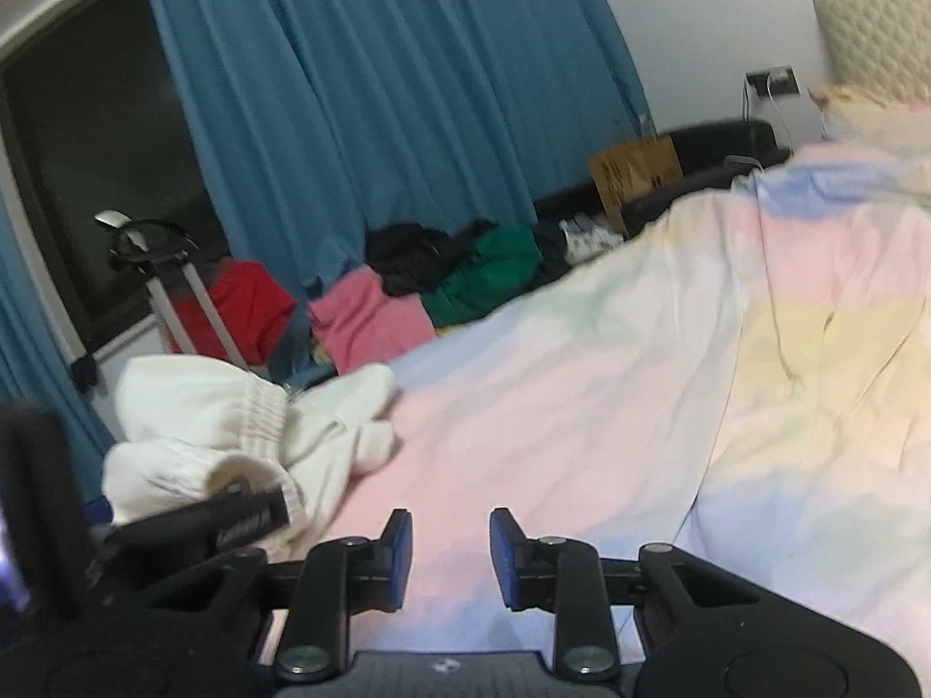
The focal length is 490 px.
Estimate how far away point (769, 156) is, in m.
0.978
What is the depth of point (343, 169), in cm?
133.3
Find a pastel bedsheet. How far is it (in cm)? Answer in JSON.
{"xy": [760, 360], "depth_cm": 34.5}
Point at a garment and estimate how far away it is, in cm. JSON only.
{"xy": [362, 325], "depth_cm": 123.3}
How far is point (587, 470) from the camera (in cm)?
31.8
